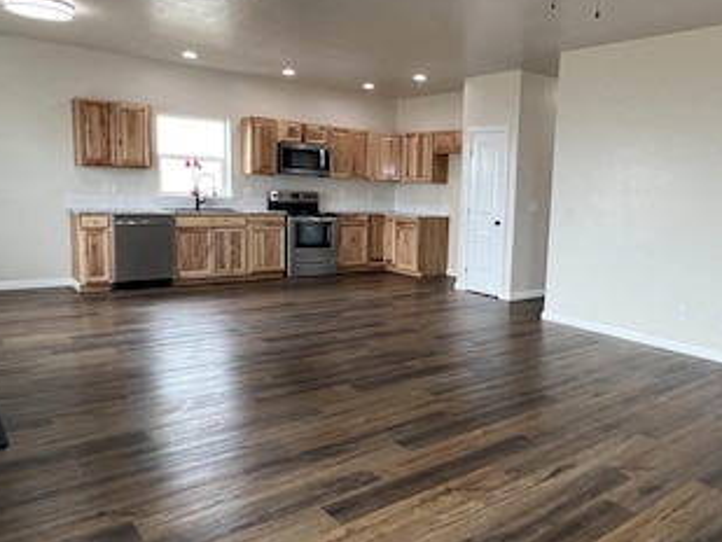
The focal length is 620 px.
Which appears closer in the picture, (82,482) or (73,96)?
(82,482)

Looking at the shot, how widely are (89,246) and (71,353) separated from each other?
9.10 feet

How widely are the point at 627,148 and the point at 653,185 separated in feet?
1.45

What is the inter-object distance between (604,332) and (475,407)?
2441 mm

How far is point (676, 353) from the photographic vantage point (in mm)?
4901

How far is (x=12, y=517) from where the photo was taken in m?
2.80

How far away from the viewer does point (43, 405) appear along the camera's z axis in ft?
13.2

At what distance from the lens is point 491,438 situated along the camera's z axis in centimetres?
333

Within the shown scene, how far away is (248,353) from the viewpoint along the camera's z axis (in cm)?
508

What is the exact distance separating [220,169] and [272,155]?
69 cm

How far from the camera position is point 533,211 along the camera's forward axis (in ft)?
24.1

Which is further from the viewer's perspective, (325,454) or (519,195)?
(519,195)

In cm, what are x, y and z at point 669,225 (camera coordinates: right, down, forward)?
(271, -40, 501)

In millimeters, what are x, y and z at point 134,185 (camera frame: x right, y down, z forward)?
(-2626, -1049, 8269)

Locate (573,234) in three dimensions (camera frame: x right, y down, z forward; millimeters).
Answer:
(2155, -367, 5924)

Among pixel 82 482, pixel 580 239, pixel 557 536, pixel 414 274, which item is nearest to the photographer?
pixel 557 536

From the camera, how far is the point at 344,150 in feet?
30.8

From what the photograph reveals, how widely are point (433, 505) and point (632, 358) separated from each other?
2864 mm

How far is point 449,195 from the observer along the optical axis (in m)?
9.22

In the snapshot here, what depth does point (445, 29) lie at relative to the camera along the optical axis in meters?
5.37

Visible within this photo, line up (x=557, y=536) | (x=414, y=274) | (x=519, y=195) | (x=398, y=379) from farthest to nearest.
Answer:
(x=414, y=274)
(x=519, y=195)
(x=398, y=379)
(x=557, y=536)

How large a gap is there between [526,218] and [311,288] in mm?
2857

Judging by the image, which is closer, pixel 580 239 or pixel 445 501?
pixel 445 501
